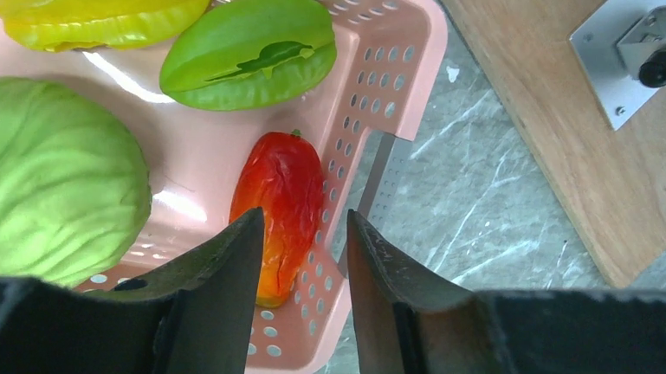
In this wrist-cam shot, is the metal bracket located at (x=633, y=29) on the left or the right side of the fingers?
right
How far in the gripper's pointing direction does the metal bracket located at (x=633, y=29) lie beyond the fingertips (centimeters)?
19
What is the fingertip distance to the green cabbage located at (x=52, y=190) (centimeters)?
10
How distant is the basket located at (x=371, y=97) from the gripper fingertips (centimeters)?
10
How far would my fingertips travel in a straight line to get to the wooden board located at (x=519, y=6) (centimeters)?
23
